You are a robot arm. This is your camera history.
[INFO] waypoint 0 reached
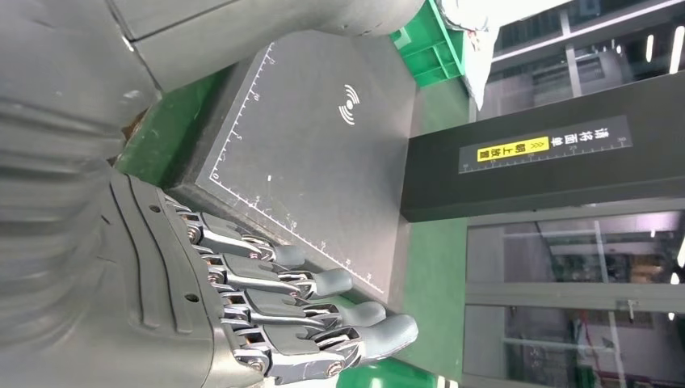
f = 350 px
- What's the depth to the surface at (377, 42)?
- approx. 47.2 centimeters
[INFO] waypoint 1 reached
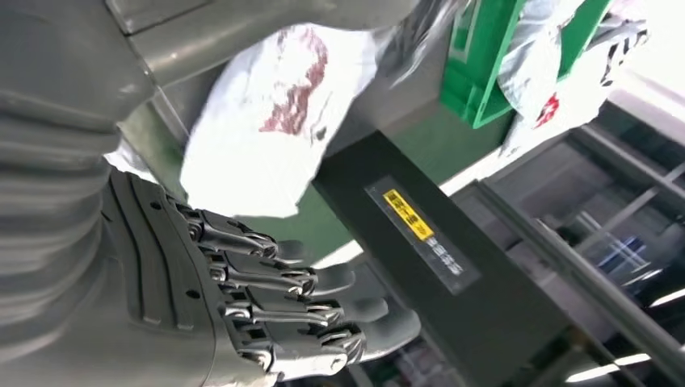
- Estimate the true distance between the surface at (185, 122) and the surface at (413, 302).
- approx. 30.6 centimeters
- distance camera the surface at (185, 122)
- approx. 34.2 centimeters
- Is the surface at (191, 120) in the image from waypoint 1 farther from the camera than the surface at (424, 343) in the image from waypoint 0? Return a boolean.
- false
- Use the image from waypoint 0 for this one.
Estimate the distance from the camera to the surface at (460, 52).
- approx. 55.3 centimeters
